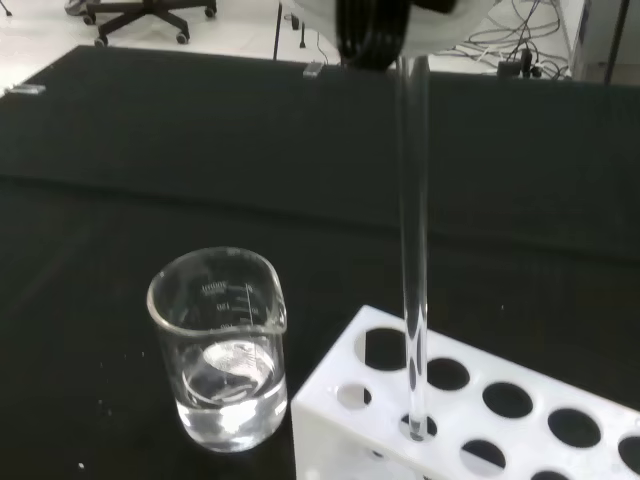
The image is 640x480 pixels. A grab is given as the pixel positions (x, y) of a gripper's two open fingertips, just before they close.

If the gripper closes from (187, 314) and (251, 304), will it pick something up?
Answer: No

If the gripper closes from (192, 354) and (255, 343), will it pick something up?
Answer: No

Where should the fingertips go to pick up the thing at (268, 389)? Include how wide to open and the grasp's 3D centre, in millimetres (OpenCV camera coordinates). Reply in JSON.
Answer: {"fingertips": [[136, 345], [301, 311]], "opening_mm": 89, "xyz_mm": [-55, 47, 332]}

